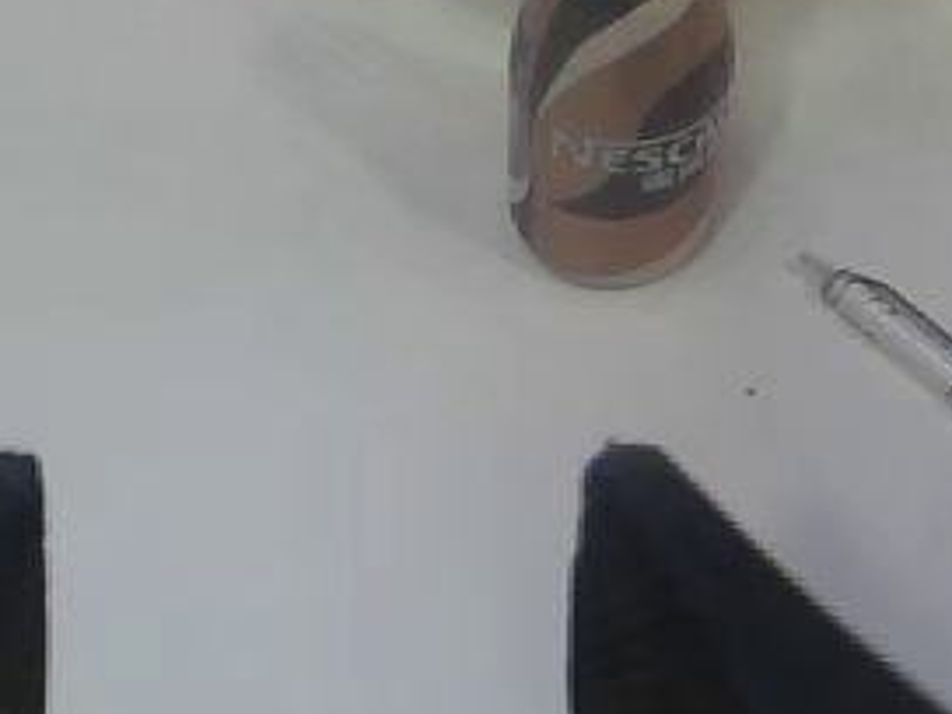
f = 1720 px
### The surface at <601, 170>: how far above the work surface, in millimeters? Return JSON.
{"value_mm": 55}

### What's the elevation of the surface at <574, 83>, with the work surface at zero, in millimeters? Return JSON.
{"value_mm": 83}

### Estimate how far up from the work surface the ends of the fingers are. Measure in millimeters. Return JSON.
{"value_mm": 293}

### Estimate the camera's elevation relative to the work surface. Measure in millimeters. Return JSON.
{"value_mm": 406}

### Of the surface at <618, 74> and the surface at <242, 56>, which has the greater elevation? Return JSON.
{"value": "surface at <618, 74>"}

